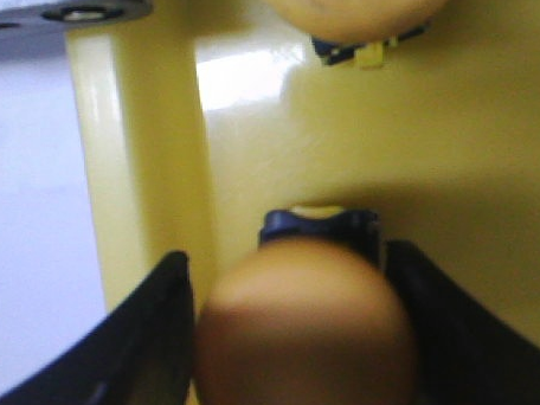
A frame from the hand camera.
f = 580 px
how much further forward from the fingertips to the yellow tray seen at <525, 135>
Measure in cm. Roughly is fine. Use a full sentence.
In the pointing direction, the distance still to close between the jaws and the yellow tray seen at <525, 135> is 6 centimeters.
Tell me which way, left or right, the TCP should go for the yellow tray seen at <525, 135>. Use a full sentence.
Measured against the claw, the yellow tray seen at <525, 135> lies right.
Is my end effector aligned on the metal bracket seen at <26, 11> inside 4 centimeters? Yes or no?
No
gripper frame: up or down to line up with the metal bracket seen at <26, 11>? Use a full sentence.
In the gripper frame, the vertical direction toward the metal bracket seen at <26, 11> is up.
